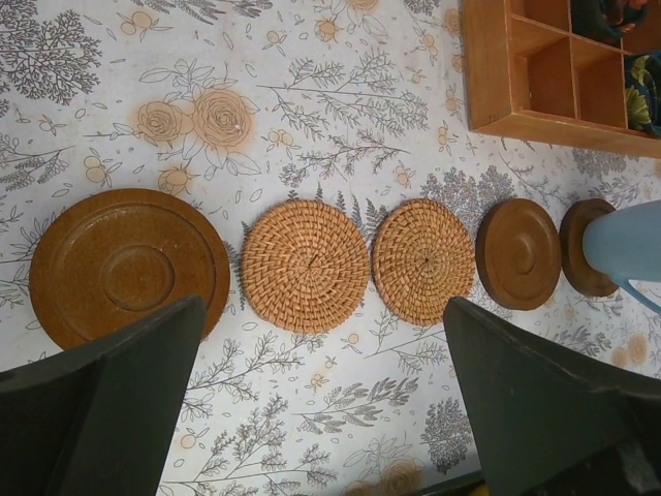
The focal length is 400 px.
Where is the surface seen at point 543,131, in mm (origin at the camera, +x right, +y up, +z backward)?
(205, 119, -388)

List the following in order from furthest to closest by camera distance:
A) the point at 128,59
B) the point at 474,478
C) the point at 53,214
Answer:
the point at 474,478 → the point at 128,59 → the point at 53,214

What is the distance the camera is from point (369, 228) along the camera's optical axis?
1.064ft

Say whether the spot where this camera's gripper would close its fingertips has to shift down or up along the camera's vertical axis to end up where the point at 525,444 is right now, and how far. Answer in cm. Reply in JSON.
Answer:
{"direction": "down", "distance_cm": 2.5}

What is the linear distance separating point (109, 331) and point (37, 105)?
0.138 m

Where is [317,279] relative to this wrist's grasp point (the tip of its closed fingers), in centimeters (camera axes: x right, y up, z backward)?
(-0.8, 0.0, -14.6)

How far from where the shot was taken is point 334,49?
0.319 metres

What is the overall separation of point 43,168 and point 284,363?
193 millimetres

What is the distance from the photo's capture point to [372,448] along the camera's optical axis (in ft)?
1.033

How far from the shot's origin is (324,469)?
296mm

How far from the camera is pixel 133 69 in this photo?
25.4 cm

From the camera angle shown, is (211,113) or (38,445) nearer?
(38,445)

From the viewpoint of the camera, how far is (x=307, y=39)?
0.309m

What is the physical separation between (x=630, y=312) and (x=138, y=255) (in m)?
0.536

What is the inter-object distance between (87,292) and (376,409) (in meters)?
0.222

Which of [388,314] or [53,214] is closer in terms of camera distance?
[53,214]

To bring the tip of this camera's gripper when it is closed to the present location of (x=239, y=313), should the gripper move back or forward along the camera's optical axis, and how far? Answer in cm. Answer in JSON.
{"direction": "forward", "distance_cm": 12.6}

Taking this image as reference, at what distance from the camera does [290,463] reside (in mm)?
285

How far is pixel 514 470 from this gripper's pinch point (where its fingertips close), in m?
0.079

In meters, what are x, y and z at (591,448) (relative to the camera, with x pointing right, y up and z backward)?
(0.044, -0.033, -0.068)

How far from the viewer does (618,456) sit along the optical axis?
6.3cm

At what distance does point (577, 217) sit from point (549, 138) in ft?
0.293

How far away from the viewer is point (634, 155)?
0.497m

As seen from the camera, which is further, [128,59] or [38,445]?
[128,59]

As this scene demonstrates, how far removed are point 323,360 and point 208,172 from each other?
15.8 centimetres

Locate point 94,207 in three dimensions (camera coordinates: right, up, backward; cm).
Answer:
(-13.8, 2.7, -23.0)

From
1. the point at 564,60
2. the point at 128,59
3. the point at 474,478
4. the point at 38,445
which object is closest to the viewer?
the point at 38,445
